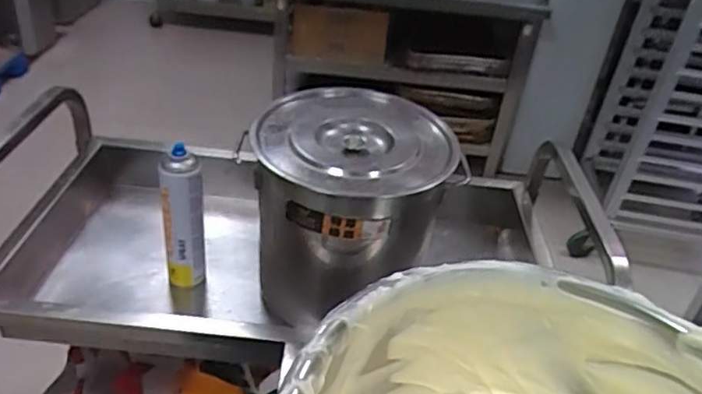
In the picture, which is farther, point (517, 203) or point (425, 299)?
point (517, 203)

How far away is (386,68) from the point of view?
2596 millimetres

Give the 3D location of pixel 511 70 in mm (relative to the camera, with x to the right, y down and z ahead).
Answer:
(746, -589, 2795)

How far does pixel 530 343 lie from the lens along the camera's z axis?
55.9 cm

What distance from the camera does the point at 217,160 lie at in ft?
3.92

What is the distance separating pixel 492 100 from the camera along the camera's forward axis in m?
2.82

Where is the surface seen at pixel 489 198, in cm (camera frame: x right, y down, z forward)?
(29.5, 0.2, 128.1)

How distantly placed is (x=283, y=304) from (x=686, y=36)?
5.730ft

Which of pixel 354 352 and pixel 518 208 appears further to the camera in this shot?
pixel 518 208

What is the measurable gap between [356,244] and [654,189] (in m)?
1.97

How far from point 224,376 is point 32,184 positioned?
0.57 m

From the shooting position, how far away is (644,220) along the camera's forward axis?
7.687ft

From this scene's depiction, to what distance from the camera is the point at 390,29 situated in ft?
8.11

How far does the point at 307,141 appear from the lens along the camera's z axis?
0.94 m

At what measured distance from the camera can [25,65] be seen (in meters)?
2.42

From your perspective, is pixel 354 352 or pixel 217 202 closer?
pixel 354 352

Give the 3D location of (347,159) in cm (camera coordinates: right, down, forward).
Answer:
(-0.5, -5.8, 91.8)

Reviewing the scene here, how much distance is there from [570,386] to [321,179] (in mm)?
420

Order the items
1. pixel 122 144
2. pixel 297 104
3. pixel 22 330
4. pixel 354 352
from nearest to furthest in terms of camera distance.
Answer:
pixel 354 352, pixel 22 330, pixel 297 104, pixel 122 144

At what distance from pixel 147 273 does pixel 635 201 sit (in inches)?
78.40

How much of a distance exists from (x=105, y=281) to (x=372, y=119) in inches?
21.06

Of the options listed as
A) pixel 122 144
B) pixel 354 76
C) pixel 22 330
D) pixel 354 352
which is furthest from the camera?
pixel 354 76

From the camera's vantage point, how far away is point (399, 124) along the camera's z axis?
0.99 metres
